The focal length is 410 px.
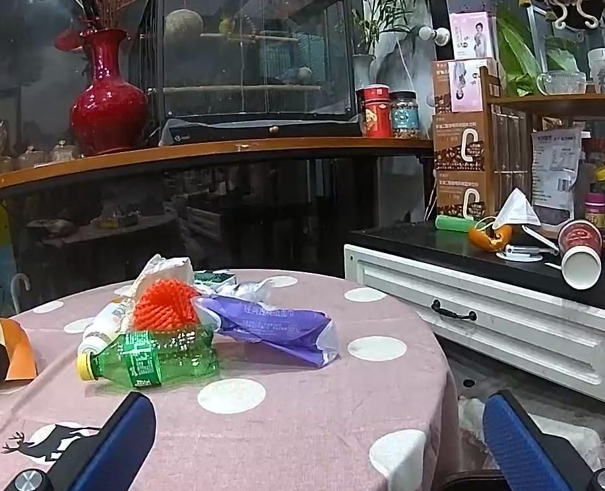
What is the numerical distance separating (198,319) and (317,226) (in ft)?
4.50

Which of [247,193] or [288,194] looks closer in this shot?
[288,194]

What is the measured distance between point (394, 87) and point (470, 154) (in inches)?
21.66

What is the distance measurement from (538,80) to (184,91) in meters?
0.85

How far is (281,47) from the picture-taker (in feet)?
3.71

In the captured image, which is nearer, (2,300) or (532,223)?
(532,223)

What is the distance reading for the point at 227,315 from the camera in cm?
41.7

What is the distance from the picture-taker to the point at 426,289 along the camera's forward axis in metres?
0.82

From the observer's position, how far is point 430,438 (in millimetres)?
316

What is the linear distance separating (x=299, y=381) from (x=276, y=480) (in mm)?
151

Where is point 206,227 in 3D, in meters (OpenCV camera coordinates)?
(-0.473, -0.096, 1.974)

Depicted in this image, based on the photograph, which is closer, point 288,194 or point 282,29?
point 282,29

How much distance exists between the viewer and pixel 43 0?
2.17 metres

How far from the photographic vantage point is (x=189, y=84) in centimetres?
98.9

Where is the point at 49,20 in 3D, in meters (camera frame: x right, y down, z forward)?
(-1.879, -1.716, 2.242)

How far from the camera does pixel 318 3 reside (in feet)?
3.73

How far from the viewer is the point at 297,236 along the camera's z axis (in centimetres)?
178.1

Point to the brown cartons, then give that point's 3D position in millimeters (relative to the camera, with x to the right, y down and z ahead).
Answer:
(464, 167), at (424, -214, 1001)
